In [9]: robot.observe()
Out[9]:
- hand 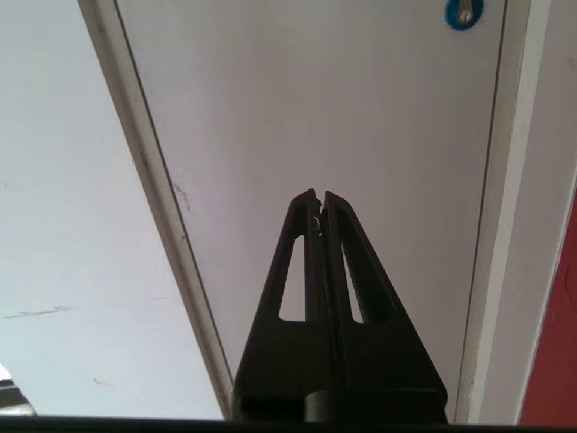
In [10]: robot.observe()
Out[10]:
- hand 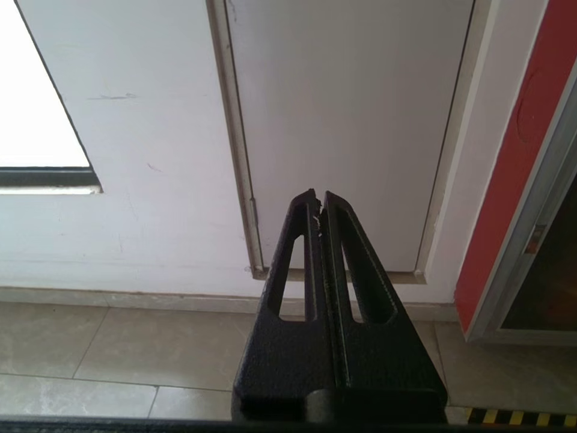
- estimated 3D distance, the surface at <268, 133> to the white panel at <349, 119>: 20.9 cm
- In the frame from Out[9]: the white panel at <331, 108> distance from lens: 58.2 cm
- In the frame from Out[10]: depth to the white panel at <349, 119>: 97.6 cm
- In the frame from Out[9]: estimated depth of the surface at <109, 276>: 68.3 cm
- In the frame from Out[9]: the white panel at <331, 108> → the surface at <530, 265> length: 44.9 cm
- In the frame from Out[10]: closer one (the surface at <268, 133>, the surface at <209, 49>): the surface at <209, 49>
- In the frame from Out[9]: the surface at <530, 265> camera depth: 69.2 cm
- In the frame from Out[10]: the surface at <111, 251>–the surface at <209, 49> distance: 80.7 cm
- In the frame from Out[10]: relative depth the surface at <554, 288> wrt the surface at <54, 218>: -28.2 cm
